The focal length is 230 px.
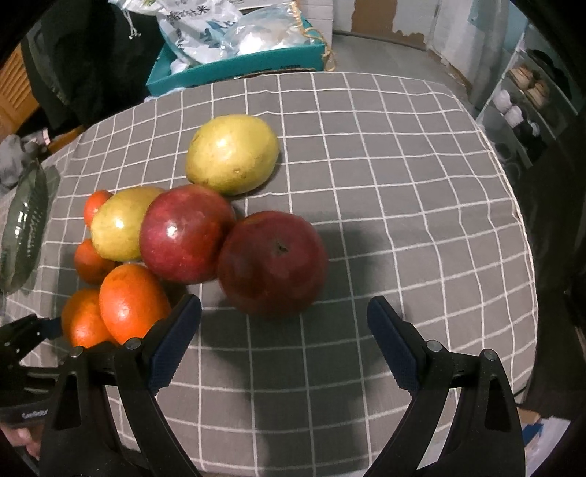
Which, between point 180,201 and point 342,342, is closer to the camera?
point 180,201

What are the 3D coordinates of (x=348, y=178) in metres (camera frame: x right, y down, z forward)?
(0.061, -0.055, 0.199)

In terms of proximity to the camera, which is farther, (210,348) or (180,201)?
(210,348)

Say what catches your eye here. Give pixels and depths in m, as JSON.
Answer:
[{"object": "teal box", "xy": [237, 66], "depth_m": 0.317}, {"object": "dark red apple", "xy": [272, 262], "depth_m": 0.120}, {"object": "pear", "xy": [233, 154], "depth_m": 0.152}]

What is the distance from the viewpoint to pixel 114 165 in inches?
8.63

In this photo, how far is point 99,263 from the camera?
0.15 meters

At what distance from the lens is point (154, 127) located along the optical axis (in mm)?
228

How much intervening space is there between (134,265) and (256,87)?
225 mm

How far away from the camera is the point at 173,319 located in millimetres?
86

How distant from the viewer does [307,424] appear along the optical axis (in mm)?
118

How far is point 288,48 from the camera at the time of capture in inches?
11.70

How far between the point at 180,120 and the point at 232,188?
143 millimetres

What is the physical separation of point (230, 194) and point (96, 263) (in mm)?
141

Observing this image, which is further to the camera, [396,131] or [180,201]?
[396,131]

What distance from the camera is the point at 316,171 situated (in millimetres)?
204

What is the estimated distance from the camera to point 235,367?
0.14m

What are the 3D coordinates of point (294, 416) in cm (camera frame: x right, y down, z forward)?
(0.8, 12.5, 12.2)

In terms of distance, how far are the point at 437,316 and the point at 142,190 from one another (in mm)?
264
